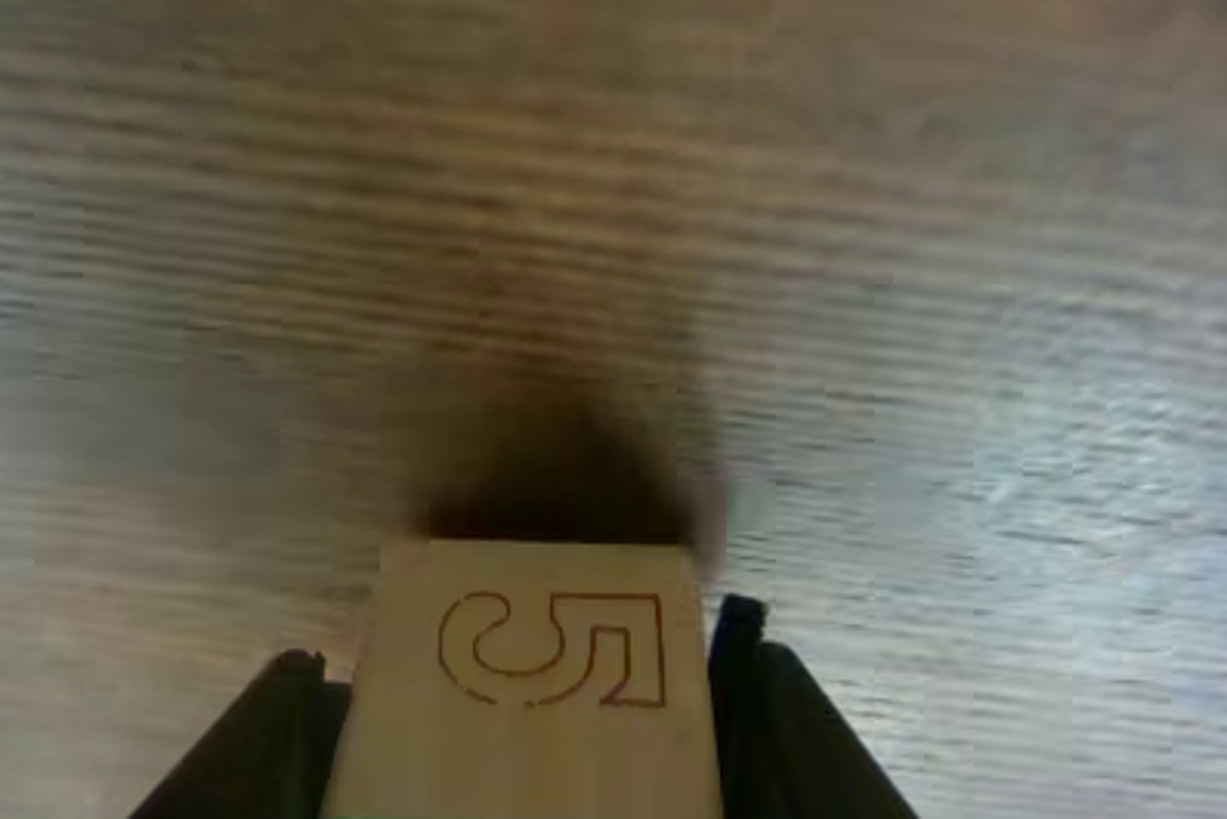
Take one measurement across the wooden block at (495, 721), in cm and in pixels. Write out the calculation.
Physical size ~ 2.8 cm
Edges: (350, 721), (709, 721)
Apparent size = 709 - 350 = 359 px
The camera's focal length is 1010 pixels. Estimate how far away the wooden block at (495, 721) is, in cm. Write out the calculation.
Depth = focal length * physical size / apparent size = 1010 * 2.8 / 359 = 7.9 cm
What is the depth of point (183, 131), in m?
0.09
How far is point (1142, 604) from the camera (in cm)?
10.4
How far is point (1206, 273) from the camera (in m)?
0.09
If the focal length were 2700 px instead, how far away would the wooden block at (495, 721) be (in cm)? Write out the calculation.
Depth = focal length * physical size / apparent size = 2700 * 2.8 / 359 = 21.1 cm
